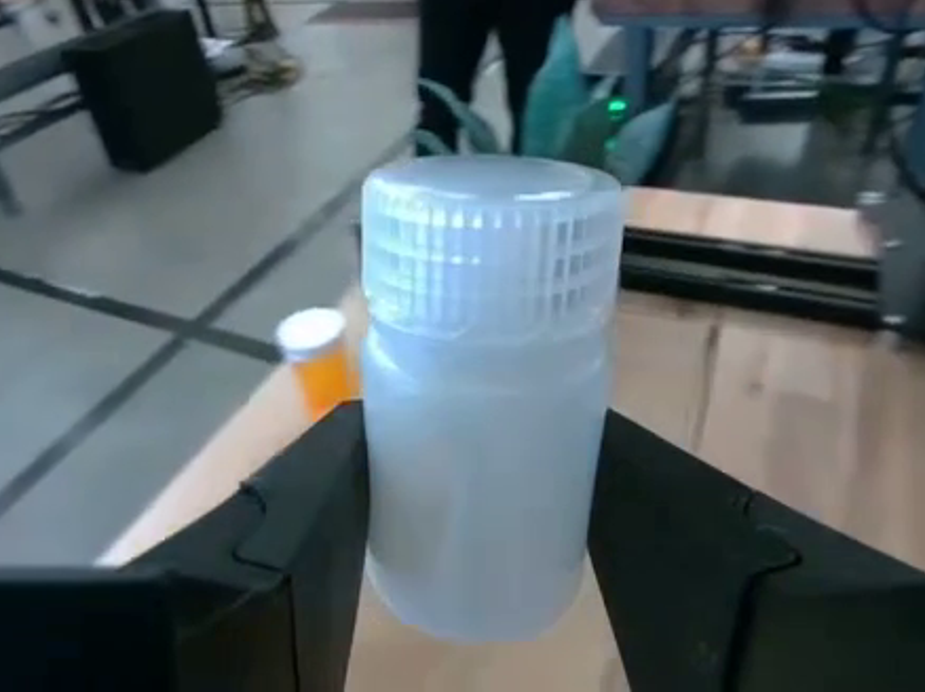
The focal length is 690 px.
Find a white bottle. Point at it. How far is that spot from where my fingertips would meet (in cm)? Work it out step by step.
Where the fingertips would meet: pixel (486, 437), depth ≈ 11.0 cm
White bottle: pixel (486, 387), depth ≈ 8.3 cm
Ahead = object depth − fingertip depth = 8.3 − 11.0 = -2.7 cm
Right of the fingertips ≈ -0.2 cm
Down from the fingertips ≈ -1.1 cm
Straight-line distance = √(ahead² + right² + down²) = √((-2.7)² + (-0.2)² + (-1.1)²) = 2.9 cm
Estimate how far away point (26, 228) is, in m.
2.90
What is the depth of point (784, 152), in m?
2.22
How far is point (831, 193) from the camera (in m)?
2.00
